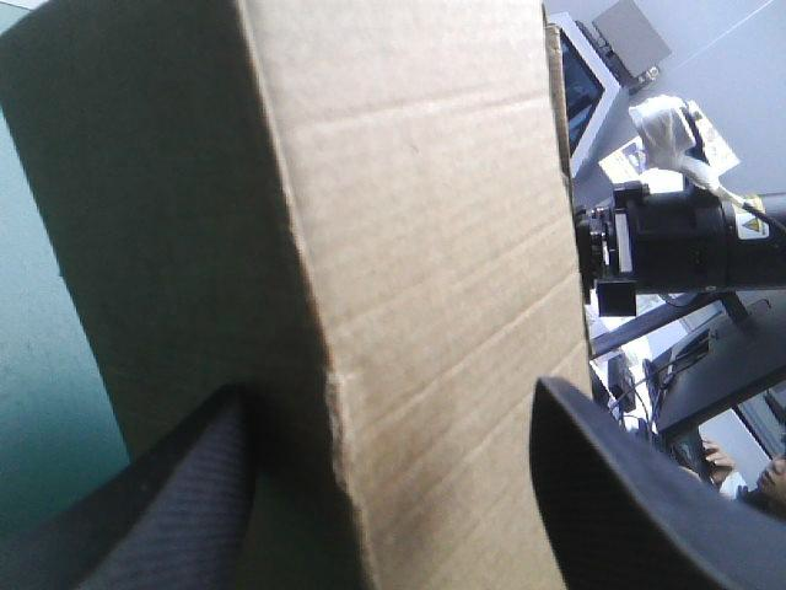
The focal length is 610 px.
1. What distance separates the box at (418, 184) from the camera?
1) 8 inches
2) 14 inches
3) 5 inches
3
2. Teleop question: on the wrist feed, do I drive up or down to aim at the box at (418, 184)?
1) up
2) down
1
